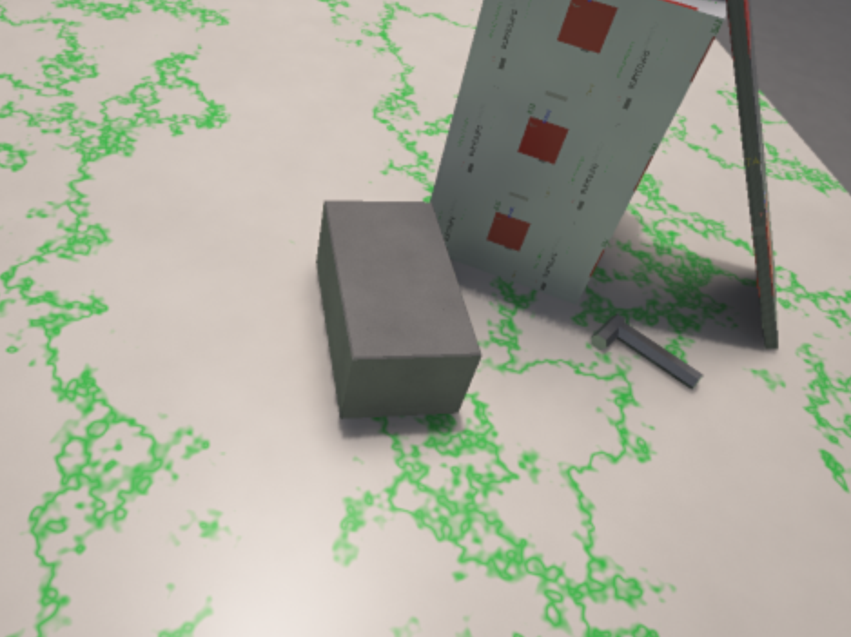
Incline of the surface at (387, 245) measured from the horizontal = 0°
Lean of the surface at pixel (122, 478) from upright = 90°
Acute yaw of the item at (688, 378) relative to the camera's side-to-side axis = 40°
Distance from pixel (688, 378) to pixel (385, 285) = 0.160 meters
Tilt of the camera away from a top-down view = 44°
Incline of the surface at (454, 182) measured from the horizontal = 90°
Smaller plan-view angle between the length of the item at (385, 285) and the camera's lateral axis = 78°
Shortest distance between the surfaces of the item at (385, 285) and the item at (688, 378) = 0.079 meters
